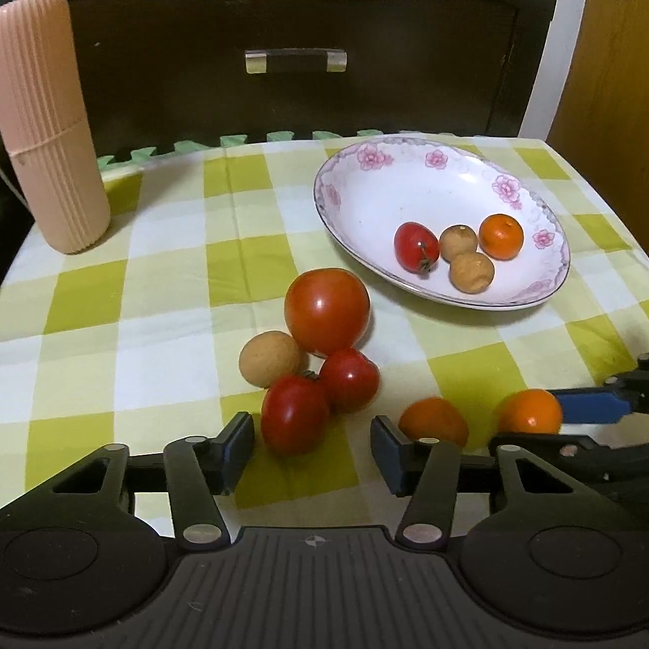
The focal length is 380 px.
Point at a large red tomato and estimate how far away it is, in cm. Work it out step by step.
Position in the image: (328, 305)
Edge pixels: (287, 324), (367, 295)
Apparent size = sqrt((367 - 287)^2 + (324 - 295)^2) = 85 px
True size ≈ 4.2 cm
Distance = focal length * true size / apparent size = 380 * 4.2 / 85 = 18.8 cm
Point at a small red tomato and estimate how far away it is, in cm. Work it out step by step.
Position in the image: (347, 377)
Edge pixels: (337, 352), (363, 407)
Apparent size = sqrt((363 - 337)^2 + (407 - 352)^2) = 61 px
True size ≈ 2.8 cm
Distance = focal length * true size / apparent size = 380 * 2.8 / 61 = 17.4 cm
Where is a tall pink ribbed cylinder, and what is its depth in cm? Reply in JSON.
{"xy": [72, 192], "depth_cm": 19.3}
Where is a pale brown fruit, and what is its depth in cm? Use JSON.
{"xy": [472, 271], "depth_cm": 20.2}
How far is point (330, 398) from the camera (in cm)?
16.8
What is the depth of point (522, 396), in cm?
16.0
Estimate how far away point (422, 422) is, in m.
0.153
